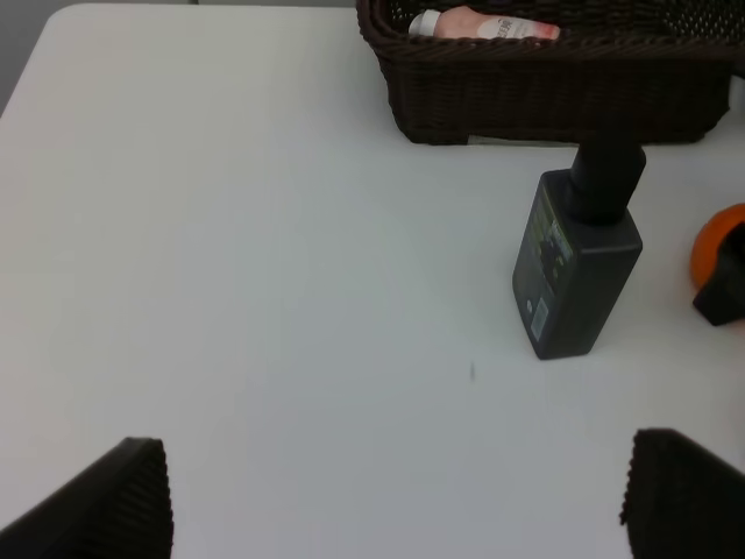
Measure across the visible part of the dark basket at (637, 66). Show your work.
Physical span ≈ 23.1 cm
Edge pixels: (382, 72), (731, 72)
Apparent span = 731 − 382 = 349 px
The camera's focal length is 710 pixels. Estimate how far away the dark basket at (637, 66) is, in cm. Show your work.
Depth = focal length × physical span ÷ apparent span = 710 × 23.1 ÷ 349 = 47.0 cm
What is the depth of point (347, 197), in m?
0.52
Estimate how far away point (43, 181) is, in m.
0.53
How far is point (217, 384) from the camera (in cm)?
42.0
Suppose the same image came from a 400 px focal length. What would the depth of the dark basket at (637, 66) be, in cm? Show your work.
Depth = focal length × physical span ÷ apparent span = 400 × 23.1 ÷ 349 = 26.5 cm
